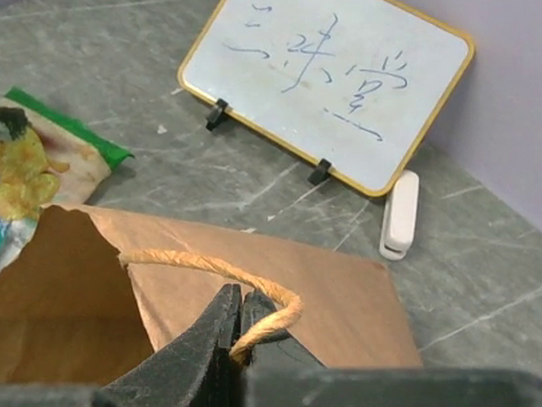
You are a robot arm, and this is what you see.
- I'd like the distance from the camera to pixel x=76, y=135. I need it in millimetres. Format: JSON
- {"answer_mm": 584}
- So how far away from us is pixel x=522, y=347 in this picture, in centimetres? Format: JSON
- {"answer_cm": 53.6}
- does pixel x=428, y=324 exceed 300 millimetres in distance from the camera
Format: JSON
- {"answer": true}
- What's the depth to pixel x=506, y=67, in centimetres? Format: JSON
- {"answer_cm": 58.0}
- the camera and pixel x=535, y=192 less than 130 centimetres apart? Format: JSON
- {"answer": true}
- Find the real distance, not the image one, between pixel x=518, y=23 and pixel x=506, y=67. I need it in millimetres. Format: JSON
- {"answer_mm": 48}
